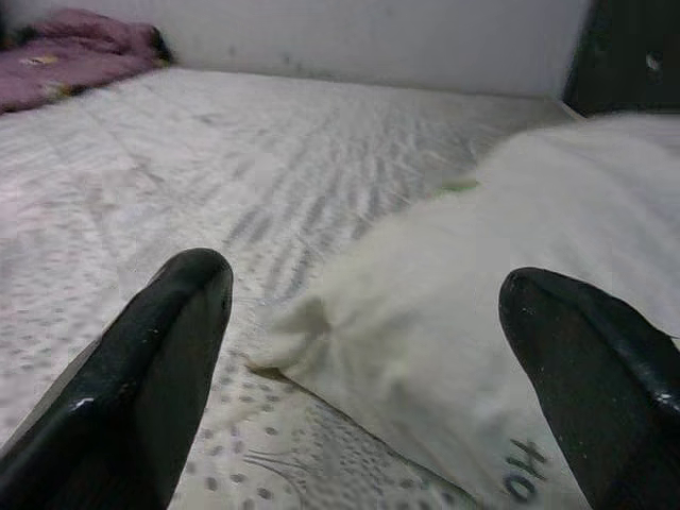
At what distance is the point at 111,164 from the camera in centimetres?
67.5

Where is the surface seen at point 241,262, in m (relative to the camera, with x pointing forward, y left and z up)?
(0.458, 0.107, -0.008)

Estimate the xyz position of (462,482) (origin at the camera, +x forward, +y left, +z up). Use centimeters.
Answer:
(23.8, -6.6, -12.5)

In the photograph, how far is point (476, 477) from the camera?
0.738ft

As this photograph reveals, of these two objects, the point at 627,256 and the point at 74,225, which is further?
the point at 74,225

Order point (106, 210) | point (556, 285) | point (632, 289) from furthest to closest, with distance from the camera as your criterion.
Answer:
point (106, 210), point (632, 289), point (556, 285)

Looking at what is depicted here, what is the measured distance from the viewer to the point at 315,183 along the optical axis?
0.656m

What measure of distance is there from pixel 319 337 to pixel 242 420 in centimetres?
7.7

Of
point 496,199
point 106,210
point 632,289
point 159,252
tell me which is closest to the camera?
point 632,289

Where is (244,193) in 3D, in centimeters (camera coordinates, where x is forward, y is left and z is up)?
(61.0, 13.8, 8.6)

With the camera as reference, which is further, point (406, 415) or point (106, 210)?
point (106, 210)

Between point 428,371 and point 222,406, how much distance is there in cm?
15.4

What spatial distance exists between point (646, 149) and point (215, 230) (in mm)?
426

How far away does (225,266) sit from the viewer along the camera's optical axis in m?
0.101

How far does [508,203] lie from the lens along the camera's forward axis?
28.2 centimetres

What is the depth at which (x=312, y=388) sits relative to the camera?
12.03 inches

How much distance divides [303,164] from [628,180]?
1.711 feet

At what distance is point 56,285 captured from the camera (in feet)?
1.339

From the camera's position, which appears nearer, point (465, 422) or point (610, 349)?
point (610, 349)

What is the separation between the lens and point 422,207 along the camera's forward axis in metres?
0.324

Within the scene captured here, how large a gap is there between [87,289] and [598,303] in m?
0.434

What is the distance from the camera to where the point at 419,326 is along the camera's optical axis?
23.6 cm

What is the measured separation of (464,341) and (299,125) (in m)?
0.774
